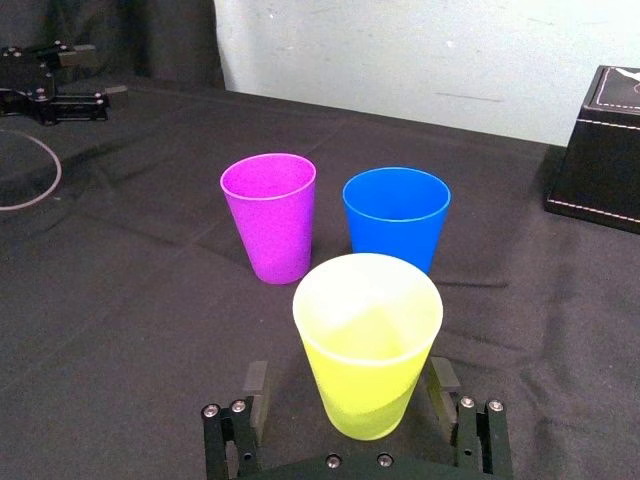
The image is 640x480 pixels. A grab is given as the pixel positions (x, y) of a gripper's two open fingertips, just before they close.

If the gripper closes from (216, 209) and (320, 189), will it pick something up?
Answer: Yes

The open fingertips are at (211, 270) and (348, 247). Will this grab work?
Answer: No

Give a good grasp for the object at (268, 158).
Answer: [[213, 220], [332, 203]]

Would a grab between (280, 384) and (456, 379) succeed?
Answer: Yes

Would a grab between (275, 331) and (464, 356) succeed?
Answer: Yes

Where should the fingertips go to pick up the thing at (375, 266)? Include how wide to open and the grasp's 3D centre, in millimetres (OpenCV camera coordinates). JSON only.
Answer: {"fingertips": [[277, 338], [458, 348]], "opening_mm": 85, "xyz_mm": [20, 46, 185]}

